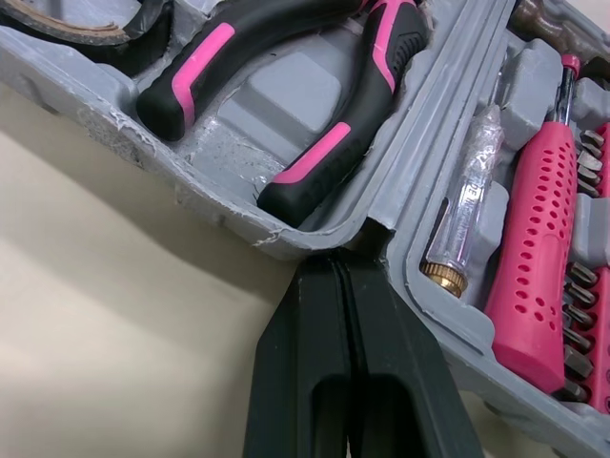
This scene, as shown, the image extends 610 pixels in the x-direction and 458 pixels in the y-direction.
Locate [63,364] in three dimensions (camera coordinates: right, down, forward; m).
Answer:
(-0.049, 0.029, 0.078)

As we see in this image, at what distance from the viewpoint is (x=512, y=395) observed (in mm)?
80

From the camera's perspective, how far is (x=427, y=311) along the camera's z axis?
79 millimetres

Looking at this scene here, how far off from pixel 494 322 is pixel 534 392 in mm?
18

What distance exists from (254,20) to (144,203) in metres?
0.05

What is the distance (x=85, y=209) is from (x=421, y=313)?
81mm

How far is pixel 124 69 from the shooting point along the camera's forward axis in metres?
0.09

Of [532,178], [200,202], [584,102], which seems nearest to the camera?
[200,202]

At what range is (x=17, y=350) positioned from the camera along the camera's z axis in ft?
0.25

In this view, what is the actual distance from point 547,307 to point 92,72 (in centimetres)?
12.1

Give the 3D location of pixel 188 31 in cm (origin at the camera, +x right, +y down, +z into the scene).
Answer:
(-2.9, -5.1, 9.7)

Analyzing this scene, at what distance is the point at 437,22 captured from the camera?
129 millimetres

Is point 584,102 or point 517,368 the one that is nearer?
point 517,368

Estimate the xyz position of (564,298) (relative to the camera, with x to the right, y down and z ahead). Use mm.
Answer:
(81, 21, 112)

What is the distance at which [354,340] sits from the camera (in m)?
0.06

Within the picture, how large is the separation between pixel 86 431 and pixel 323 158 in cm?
7.6

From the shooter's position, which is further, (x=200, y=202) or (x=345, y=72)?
(x=345, y=72)

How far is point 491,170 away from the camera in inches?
4.27

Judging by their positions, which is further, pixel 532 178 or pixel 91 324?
pixel 532 178

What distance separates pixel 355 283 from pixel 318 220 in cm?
2.3

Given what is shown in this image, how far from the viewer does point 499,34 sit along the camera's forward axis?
14.4cm

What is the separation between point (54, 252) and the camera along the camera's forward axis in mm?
86

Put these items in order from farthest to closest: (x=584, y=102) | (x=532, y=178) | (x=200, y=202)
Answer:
(x=584, y=102), (x=532, y=178), (x=200, y=202)
